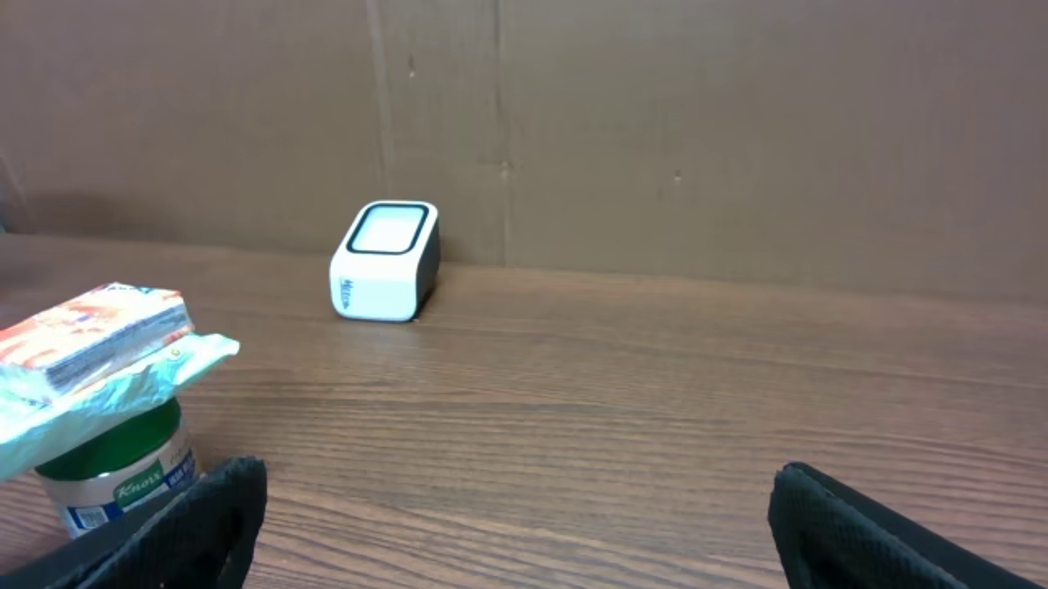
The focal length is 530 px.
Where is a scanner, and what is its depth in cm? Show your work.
Position in the image: (388, 259)
Endpoints: (331, 261), (439, 261)
Span in pixels = 439 − 331 = 108 px
Actual span ≈ 11.1 cm
Distance = focal length × actual span / span in pixels = 530 × 11.1 / 108 = 54.5 cm
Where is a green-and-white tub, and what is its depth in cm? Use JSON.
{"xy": [113, 476], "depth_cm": 26.6}
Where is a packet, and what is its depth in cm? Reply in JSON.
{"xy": [99, 346], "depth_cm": 25.5}
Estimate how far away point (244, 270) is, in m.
0.657
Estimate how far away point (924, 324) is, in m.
0.503
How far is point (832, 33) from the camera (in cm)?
48.2
